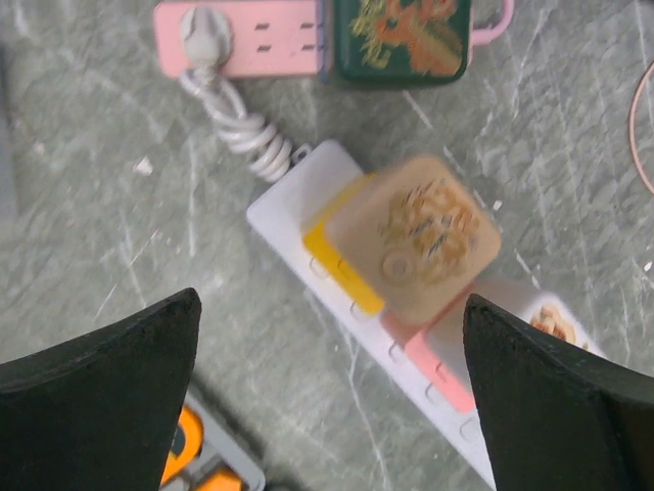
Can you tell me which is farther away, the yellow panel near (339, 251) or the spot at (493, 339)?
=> The yellow panel near (339, 251).
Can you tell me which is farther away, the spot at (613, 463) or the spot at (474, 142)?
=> The spot at (474, 142).
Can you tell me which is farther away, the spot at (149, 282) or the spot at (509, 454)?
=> The spot at (149, 282).
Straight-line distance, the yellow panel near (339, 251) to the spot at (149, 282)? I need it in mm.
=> 193 millimeters.
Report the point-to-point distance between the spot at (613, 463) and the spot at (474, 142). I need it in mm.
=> 294 millimeters.
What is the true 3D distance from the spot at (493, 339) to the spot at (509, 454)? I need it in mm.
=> 28 millimeters.
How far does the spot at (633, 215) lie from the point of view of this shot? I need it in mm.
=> 341 millimeters.
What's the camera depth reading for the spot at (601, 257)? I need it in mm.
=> 343 millimeters.
